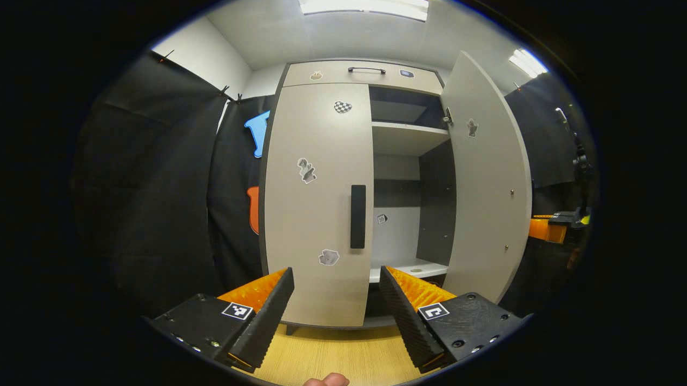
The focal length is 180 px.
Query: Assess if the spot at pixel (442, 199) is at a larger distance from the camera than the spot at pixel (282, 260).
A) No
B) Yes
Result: B
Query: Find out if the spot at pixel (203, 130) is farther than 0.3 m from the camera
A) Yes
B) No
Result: A
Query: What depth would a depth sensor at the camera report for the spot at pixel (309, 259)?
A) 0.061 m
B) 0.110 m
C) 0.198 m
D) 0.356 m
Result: D
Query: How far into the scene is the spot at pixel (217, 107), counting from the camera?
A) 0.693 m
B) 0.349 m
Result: A
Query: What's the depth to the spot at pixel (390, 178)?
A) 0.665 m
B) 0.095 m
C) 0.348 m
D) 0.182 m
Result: A
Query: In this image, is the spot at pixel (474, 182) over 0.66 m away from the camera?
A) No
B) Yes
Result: A
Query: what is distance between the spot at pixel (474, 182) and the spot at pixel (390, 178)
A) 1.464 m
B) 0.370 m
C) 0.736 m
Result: B
